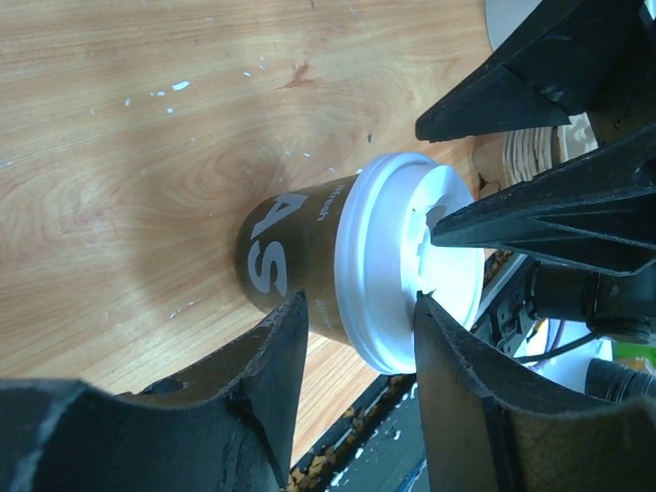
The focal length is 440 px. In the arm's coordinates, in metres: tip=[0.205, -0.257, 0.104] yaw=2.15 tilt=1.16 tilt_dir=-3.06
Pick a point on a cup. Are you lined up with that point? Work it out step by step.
Cup: at (364, 281)
Where the gripper would land if lowered straight down: (360, 302)
Offset right in the picture ≈ -0.001 m
Offset up in the picture ≈ 0.008 m
Picture right, in the arm's axes = (cos(yaw), sin(yaw)) = (cos(2.15), sin(2.15)) = (-0.547, 0.837)
Picture up, in the arm's axes = (-sin(yaw), cos(yaw)) = (-0.837, -0.547)
Move = offset right * picture right + offset up * picture up = -0.001 * (-0.547, 0.837) + 0.008 * (-0.837, -0.547) = (-0.006, -0.005) m
Goal = tip + move = (0.205, -0.257) + (-0.006, -0.005) = (0.199, -0.262) m
Distance to move = sqrt((-0.006)^2 + (-0.005)^2) = 0.008 m
Lined up (within 0.02 m)? 0.008 < 0.02, so yes
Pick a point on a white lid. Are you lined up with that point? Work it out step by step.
White lid: at (409, 190)
Where the gripper would land if lowered straight down: (360, 302)
Offset right in the picture ≈ 0.012 m
Offset up in the picture ≈ 0.039 m
Picture right, in the arm's axes = (cos(yaw), sin(yaw)) = (cos(2.15), sin(2.15)) = (-0.547, 0.837)
Picture up, in the arm's axes = (-sin(yaw), cos(yaw)) = (-0.837, -0.547)
Move = offset right * picture right + offset up * picture up = 0.012 * (-0.547, 0.837) + 0.039 * (-0.837, -0.547) = (-0.039, -0.011) m
Goal = tip + move = (0.205, -0.257) + (-0.039, -0.011) = (0.166, -0.268) m
Distance to move = sqrt((-0.039)^2 + (-0.011)^2) = 0.041 m
Lined up (within 0.02 m)? 0.041 >= 0.02, so no
